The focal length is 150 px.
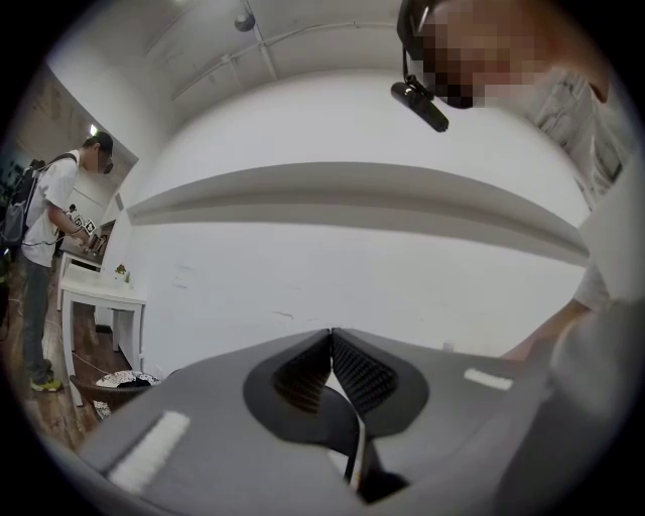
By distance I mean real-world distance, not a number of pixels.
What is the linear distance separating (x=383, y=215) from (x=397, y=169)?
17.1cm

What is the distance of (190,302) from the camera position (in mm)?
560

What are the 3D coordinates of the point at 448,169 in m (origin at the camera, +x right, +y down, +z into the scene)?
(0.405, -0.284, 0.370)

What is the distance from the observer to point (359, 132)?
0.48 metres

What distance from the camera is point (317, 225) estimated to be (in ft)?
1.86

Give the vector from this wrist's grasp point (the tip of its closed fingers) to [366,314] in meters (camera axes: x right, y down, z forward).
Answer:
(0.125, 0.130, 0.343)

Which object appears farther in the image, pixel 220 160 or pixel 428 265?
pixel 220 160

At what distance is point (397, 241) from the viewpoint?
50.3 cm

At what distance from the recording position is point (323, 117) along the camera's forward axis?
0.55 m

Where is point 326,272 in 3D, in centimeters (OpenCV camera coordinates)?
(0.6, 5.3, 51.2)

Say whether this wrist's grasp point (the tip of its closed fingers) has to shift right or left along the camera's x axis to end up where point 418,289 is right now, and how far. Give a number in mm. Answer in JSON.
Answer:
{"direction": "right", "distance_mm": 302}

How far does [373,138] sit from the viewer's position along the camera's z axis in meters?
0.46

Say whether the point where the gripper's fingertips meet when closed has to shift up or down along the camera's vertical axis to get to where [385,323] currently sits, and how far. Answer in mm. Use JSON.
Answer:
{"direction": "down", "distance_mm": 155}

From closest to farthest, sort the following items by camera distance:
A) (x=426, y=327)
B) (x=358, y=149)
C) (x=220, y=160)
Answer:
(x=426, y=327) < (x=358, y=149) < (x=220, y=160)

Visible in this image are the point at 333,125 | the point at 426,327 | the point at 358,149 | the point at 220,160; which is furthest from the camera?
the point at 220,160

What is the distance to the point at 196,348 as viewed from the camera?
19.32 inches

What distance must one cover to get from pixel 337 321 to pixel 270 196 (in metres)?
0.60

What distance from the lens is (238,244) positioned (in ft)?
1.98

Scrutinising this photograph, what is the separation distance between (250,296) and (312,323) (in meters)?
0.26

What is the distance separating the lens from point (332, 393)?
356 mm

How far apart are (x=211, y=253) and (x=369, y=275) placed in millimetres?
698

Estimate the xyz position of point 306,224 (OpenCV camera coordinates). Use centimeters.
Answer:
(-6.8, -12.7, 57.7)

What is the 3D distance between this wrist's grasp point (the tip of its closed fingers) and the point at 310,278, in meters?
0.41

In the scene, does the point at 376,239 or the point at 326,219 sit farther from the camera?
the point at 326,219

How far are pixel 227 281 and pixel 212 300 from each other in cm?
11.4

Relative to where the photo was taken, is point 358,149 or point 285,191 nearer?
point 358,149

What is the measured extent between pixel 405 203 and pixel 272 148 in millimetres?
578
